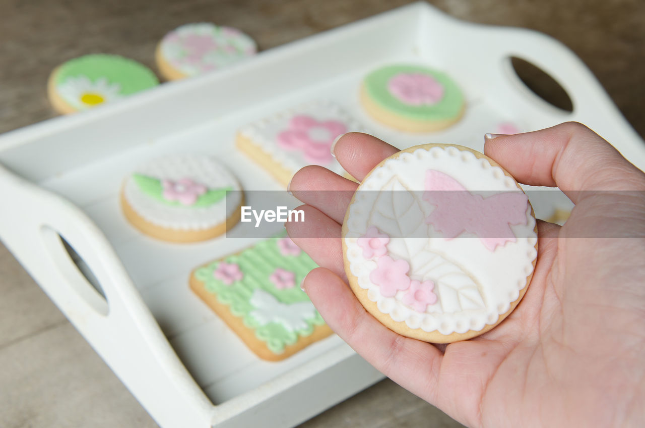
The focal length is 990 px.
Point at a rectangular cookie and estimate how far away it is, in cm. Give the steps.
Location: (263, 297)
Opposite edges: (219, 259), (315, 340)
Size in the image = √((315 - 219)² + (340 - 259)²) = 126 px
Actual size ≈ 5.6 cm
Distance = focal length × actual size / size in the image = 990 × 5.6 / 126 = 44.0 cm
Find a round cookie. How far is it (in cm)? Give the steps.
Location: (439, 243)
Opposite edges: (419, 146), (458, 340)
Size in the image = √((458 - 419)² + (340 - 146)²) = 198 px
Actual size ≈ 7.5 cm
Distance = focal length × actual size / size in the image = 990 × 7.5 / 198 = 37.5 cm
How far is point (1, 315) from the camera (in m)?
0.462
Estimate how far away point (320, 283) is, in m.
0.371
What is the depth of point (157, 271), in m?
0.455
